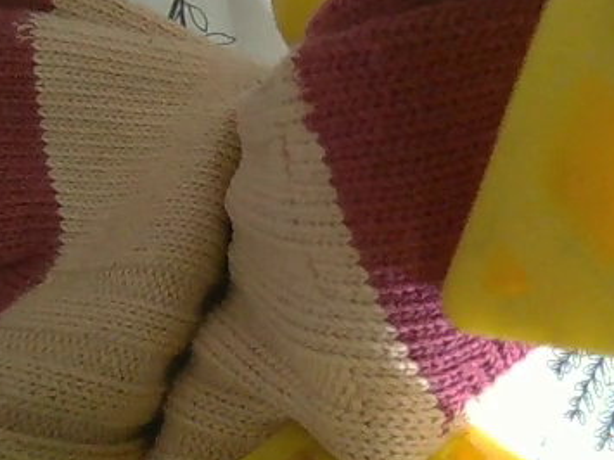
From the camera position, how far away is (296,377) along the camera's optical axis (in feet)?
0.257

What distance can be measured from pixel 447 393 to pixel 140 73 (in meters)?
0.070

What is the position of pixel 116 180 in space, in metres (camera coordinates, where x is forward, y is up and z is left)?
(0.103, 0.007, 0.028)

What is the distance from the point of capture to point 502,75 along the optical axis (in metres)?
0.061

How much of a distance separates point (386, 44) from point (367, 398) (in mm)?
36

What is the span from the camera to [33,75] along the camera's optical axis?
0.338ft

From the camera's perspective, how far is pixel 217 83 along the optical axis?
112 mm

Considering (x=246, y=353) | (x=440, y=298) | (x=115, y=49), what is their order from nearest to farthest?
(x=440, y=298) → (x=246, y=353) → (x=115, y=49)

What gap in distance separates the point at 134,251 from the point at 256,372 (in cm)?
2.6

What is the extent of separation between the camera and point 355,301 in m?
0.069

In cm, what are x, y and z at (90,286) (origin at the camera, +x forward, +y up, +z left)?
(9.5, -0.8, 2.9)

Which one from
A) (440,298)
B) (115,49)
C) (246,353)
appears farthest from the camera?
(115,49)

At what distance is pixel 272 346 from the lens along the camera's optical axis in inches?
3.28

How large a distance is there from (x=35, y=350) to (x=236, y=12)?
0.232 ft

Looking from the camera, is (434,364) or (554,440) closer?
(434,364)

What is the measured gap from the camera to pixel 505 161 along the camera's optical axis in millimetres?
50

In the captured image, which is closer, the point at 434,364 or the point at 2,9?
the point at 434,364

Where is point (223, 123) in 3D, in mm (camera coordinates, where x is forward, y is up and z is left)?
(107, 17, 13)

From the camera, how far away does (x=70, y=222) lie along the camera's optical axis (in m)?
0.101

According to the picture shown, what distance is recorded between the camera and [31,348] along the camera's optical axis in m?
0.089

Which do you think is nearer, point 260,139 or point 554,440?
point 260,139
